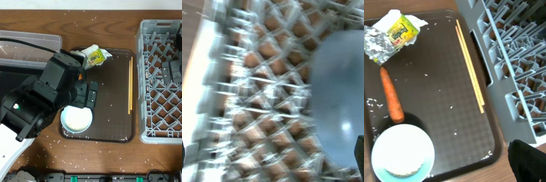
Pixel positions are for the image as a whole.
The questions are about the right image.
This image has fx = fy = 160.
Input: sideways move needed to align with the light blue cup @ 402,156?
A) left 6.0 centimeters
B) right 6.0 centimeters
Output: A)
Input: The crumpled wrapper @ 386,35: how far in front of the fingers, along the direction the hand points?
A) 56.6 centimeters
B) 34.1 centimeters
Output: B)
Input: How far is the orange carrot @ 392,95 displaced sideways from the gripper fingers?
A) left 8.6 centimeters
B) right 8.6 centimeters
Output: A)
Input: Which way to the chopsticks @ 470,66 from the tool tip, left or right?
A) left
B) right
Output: B)
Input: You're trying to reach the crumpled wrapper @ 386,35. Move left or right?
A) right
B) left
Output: B)
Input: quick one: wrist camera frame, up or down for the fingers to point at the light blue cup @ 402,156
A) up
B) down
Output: B)
